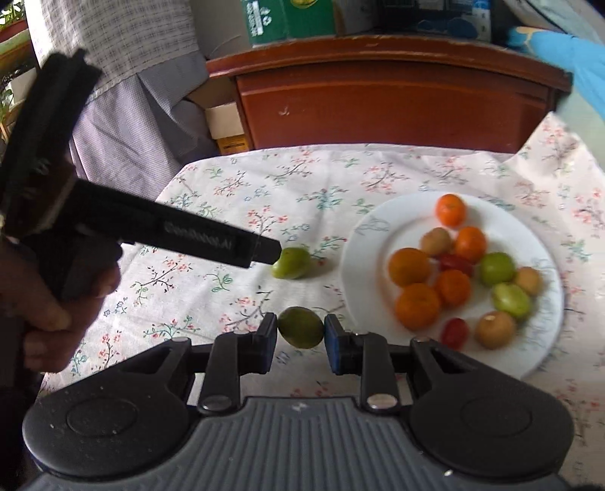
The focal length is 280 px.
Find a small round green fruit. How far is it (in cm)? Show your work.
Location: (301, 326)
Endpoints: (300, 306), (300, 349)
Size in the image = 349 - 306 = 43 px
Real size ≈ 2.3 cm
Depth = focal length × real size / size in the image = 280 × 2.3 / 43 = 15.0 cm
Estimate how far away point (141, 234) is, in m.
0.108
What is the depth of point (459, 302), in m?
0.177
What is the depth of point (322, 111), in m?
0.339
